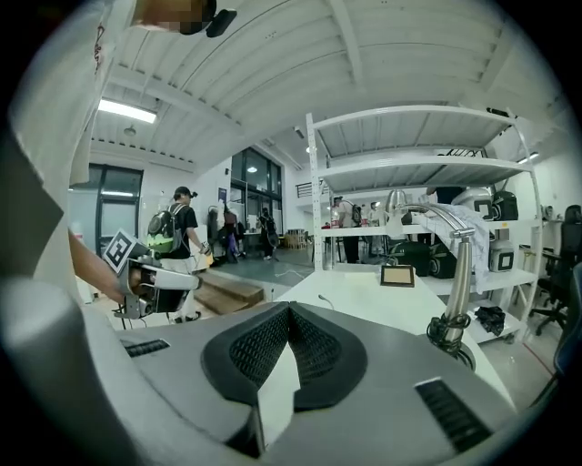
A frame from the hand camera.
Looking through the camera, the point at [218, 261] is about 3.18 m away.
Relative to the camera, the point at [181, 171] sits at a depth of 2.65 m.
The camera sees the point at [212, 207] at a depth of 3.25 m.
In this image, the depth of the point at [372, 319] is roughly 0.32 m.
Depth-wise, of the point at [302, 144] and the point at [219, 122], the nearer is the point at [219, 122].
Along the camera's viewing axis, the point at [228, 276] is 2.37 m out.
